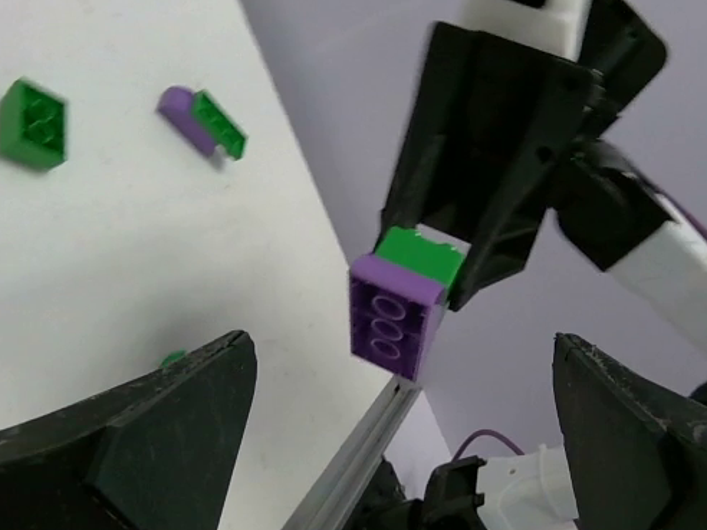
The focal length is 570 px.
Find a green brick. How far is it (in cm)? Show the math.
Location: (32, 114)
Edges: (29, 166), (36, 85)
Size in pixels = √((36 - 29)² + (166 - 85)²) = 81 px
Physical size ≈ 5.4 cm
Depth = focal length · physical size / size in pixels = 570 · 5.4 / 81 = 38.0 cm
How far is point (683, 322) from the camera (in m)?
0.393
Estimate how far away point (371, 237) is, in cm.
81.3
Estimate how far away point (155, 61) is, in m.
0.521
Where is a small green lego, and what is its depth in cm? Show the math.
Location: (226, 132)
Edges: (194, 97), (242, 152)
Size in pixels = √((242 - 194)² + (152 - 97)²) = 73 px
Physical size ≈ 6.6 cm
Depth = focal length · physical size / size in pixels = 570 · 6.6 / 73 = 51.5 cm
